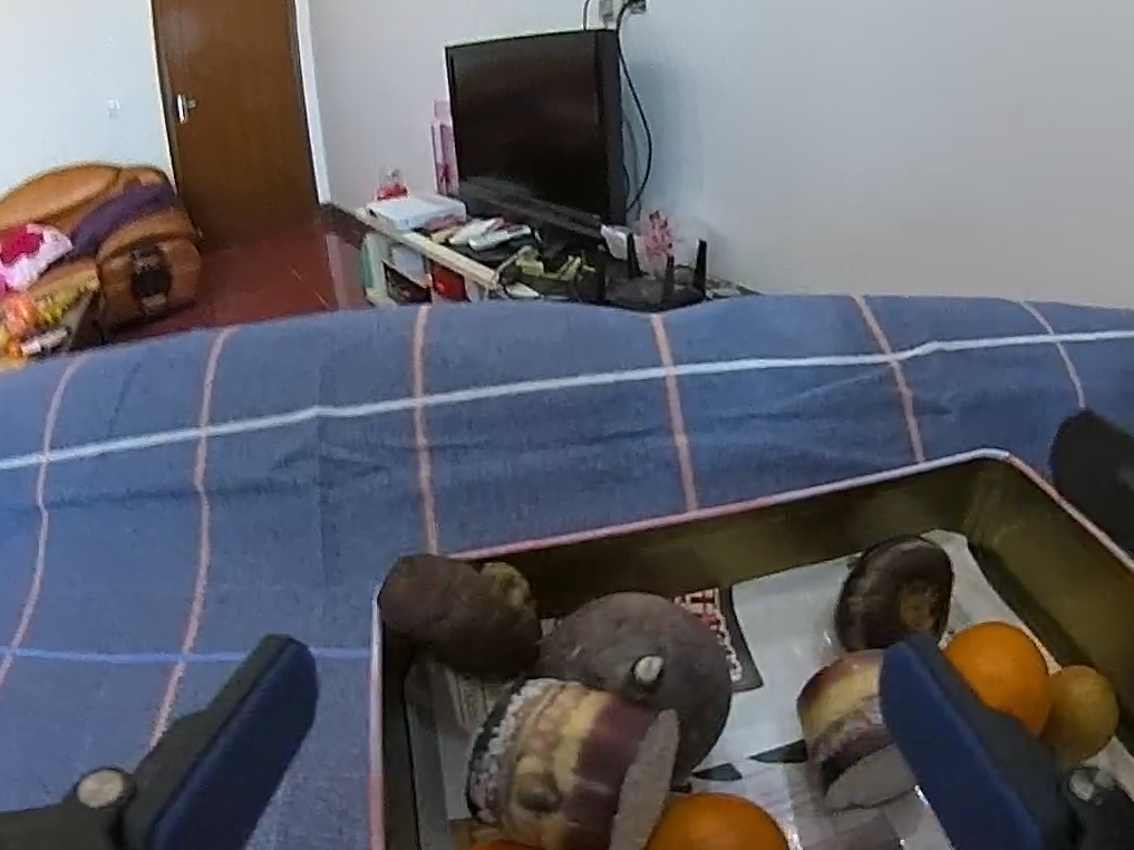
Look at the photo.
For the dark wrinkled fruit at (462, 610), the width is 1 in.
As far as I can tell, the dark wrinkled fruit at (462, 610) is 6 in from the camera.
As for the round purple fruit at (641, 664) and the metal tin at (1107, 567), the farther away is the metal tin.
